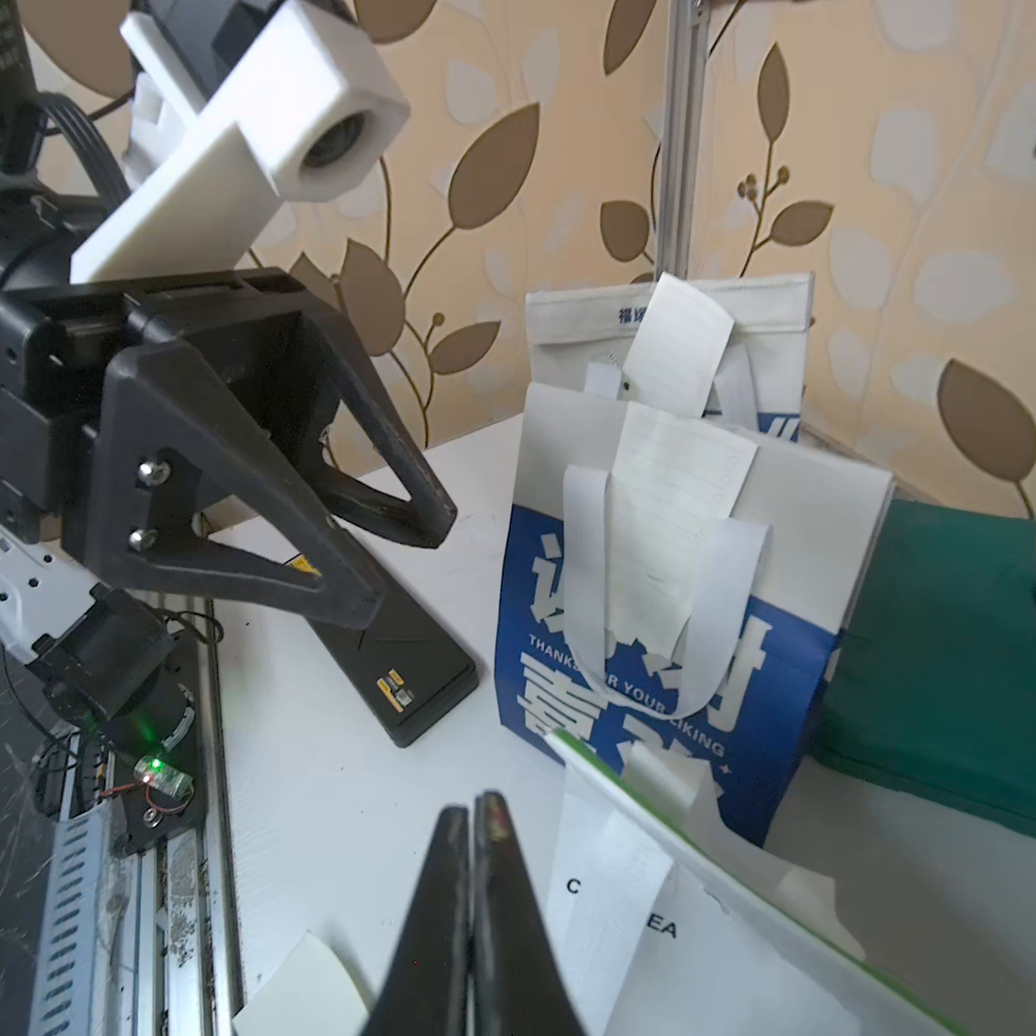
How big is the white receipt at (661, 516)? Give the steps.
Physical size ≈ 13.6 cm
Endpoints: (619, 640), (695, 420)
Apparent size = √((695 − 619)² + (640 − 420)²) = 233 px
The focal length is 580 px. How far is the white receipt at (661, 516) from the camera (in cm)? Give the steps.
Distance from the camera = focal length × physical size / apparent size = 580 × 13.6 / 233 = 33.9 cm
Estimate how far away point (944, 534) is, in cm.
48.1
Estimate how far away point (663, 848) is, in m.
0.18
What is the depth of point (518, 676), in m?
0.44
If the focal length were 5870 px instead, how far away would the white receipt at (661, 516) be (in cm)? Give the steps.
Distance from the camera = focal length × physical size / apparent size = 5870 × 13.6 / 233 = 342.6 cm
